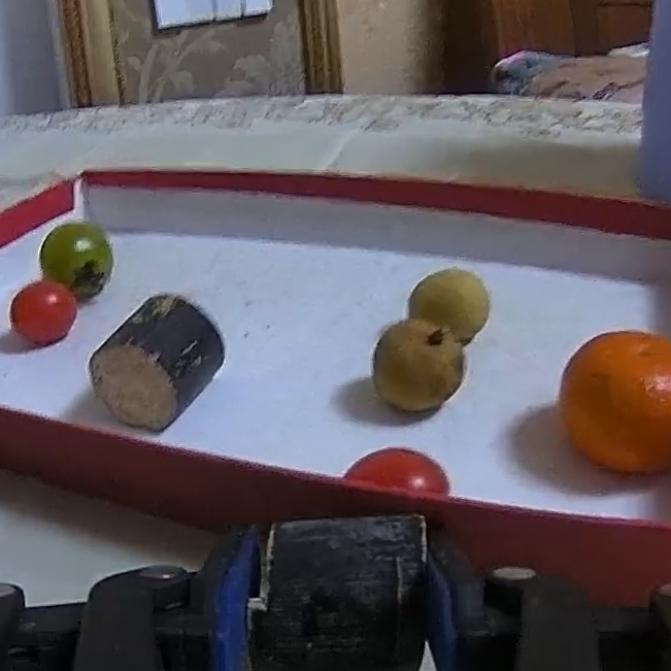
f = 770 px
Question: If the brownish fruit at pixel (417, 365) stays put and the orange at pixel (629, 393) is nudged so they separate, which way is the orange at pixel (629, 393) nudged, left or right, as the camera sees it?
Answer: Right

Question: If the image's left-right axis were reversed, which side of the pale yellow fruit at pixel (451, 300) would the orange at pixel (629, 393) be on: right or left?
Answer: Left

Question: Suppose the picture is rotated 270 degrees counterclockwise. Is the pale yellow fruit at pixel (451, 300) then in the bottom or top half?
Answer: Bottom

